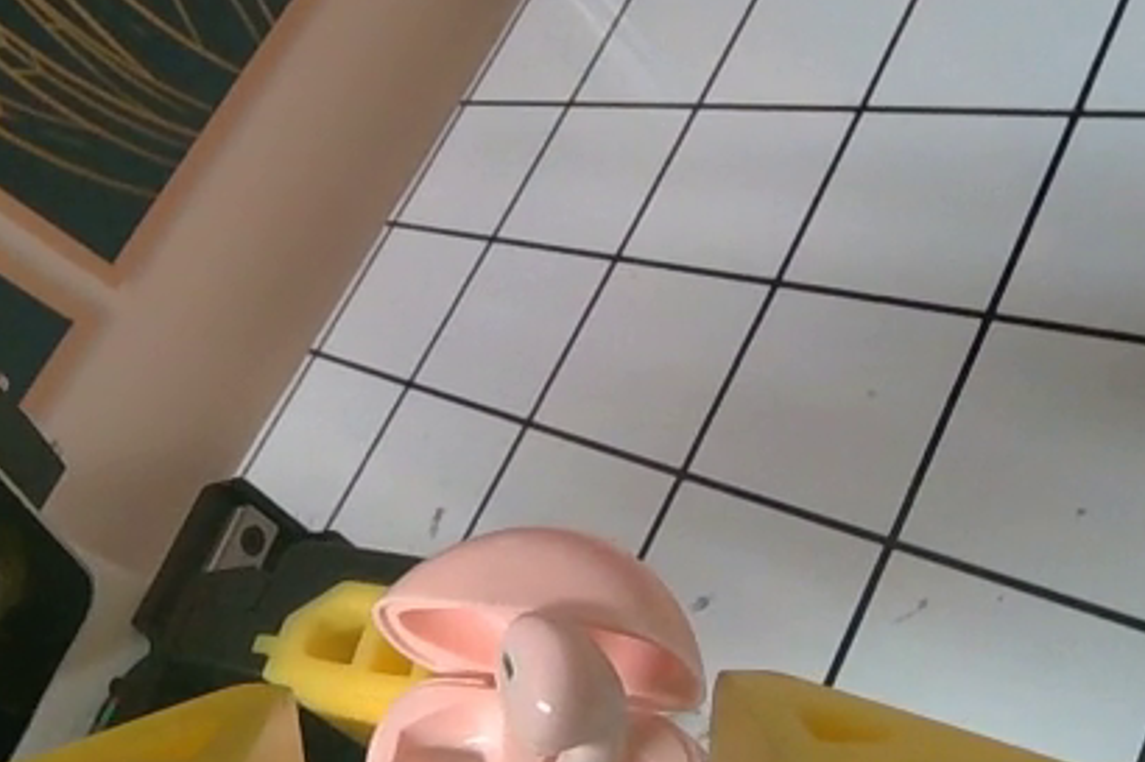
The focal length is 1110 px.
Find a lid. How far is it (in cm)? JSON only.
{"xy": [451, 609], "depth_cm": 14.8}
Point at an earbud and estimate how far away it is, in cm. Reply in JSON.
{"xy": [562, 693], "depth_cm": 12.9}
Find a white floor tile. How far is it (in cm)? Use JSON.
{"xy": [1070, 484], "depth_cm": 38.2}
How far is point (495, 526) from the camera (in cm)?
53.8
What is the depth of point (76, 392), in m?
0.70
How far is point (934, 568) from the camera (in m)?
0.40
